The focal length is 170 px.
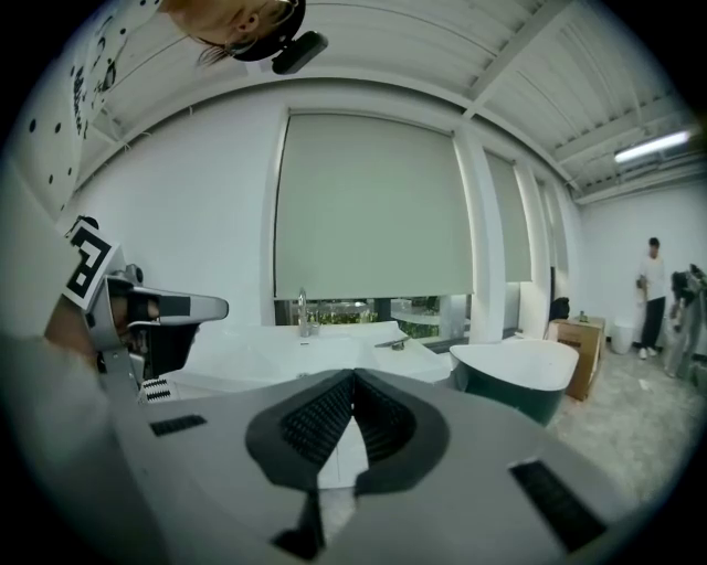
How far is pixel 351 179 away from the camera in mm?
1062

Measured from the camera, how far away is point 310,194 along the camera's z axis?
1.031 meters

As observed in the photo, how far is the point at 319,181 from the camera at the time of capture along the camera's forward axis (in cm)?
103.5

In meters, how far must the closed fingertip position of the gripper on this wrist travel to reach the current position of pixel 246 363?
0.733

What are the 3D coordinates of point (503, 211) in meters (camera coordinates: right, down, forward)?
(1.490, -0.767, 1.255)

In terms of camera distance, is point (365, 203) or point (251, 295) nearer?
point (251, 295)

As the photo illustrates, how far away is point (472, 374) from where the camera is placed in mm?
634

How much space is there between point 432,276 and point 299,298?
94.2 cm

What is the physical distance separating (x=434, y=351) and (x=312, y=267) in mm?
1193

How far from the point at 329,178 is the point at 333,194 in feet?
0.448

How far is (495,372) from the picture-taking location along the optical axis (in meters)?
0.538

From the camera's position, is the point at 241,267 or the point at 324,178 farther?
the point at 324,178

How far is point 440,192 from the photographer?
3.790ft

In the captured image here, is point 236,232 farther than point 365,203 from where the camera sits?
No

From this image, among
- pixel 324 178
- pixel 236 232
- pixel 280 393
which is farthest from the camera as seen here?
pixel 324 178

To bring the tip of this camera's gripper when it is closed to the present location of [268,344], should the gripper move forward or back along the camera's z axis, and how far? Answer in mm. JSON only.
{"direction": "forward", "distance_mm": 622}

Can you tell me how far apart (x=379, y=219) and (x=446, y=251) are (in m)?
0.576

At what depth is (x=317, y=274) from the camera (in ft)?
3.456

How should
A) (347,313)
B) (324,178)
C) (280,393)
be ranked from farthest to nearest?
(347,313)
(324,178)
(280,393)

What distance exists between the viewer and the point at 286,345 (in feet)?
2.426

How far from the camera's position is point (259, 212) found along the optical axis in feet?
2.680

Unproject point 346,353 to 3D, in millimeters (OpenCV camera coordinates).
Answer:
(-40, 318, 768)

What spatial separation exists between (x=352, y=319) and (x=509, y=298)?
1.787m

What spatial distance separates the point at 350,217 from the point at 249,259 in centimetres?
68.4

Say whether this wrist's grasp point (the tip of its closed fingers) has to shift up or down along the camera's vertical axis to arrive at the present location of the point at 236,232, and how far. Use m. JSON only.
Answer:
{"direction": "up", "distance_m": 0.365}

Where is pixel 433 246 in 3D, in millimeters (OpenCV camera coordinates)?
(588, -306, 1154)

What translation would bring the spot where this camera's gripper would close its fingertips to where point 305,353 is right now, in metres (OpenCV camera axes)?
(-0.225, 0.260, 0.634)
